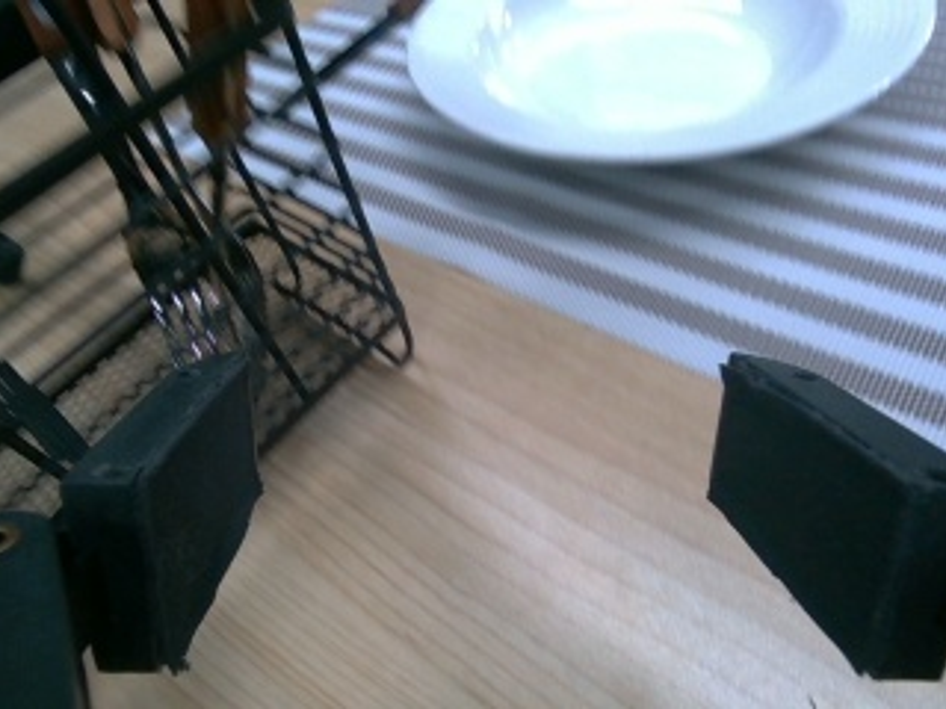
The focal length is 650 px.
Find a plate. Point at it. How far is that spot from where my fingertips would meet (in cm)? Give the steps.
Where the fingertips would meet: at (478, 391), depth ≈ 11.2 cm
Plate: at (583, 81), depth ≈ 30.2 cm
Ahead = object depth - fingertip depth = 30.2 - 11.2 = 19.0 cm
Right of the fingertips ≈ 6.5 cm
Down from the fingertips ≈ -13.5 cm
Distance = √(ahead² + right² + down²) = √(19.0² + 6.5² + (-13.5)²) = 24.2 cm
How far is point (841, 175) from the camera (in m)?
0.244
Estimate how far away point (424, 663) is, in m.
0.170
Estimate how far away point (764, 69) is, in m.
0.281
